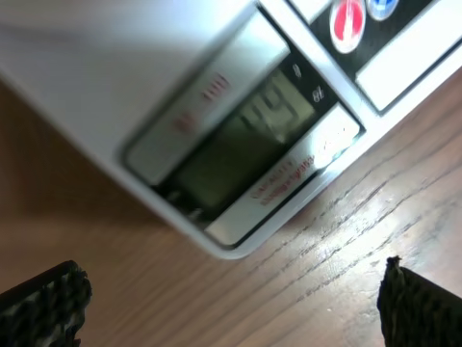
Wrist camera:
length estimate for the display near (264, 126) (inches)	2
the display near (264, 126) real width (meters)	0.02
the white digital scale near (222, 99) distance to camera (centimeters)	10
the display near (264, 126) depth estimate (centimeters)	11
